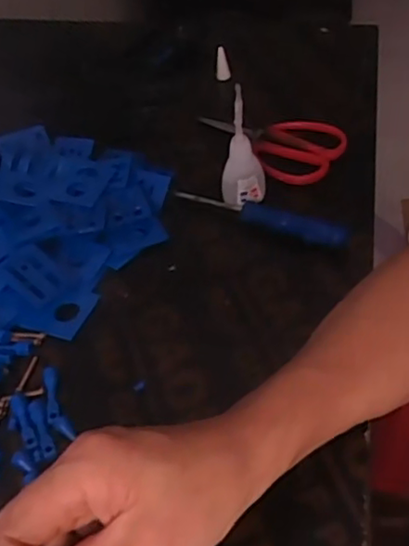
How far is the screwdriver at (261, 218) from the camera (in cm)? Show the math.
Edge pixels: (175, 196), (349, 238)
Actual size across the view ≈ 13.8 cm
Size in the image = sqrt((349 - 175)^2 + (238 - 196)^2) = 179 px
Focal length ≈ 610 px
Distance = focal length * actual size / size in the image = 610 * 13.8 / 179 = 47.0 cm
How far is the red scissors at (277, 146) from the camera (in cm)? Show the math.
Edge pixels: (199, 121), (336, 126)
Actual size across the view ≈ 12.2 cm
Size in the image = sqrt((336 - 199)^2 + (126 - 121)^2) = 137 px
Distance = focal length * actual size / size in the image = 610 * 12.2 / 137 = 54.3 cm
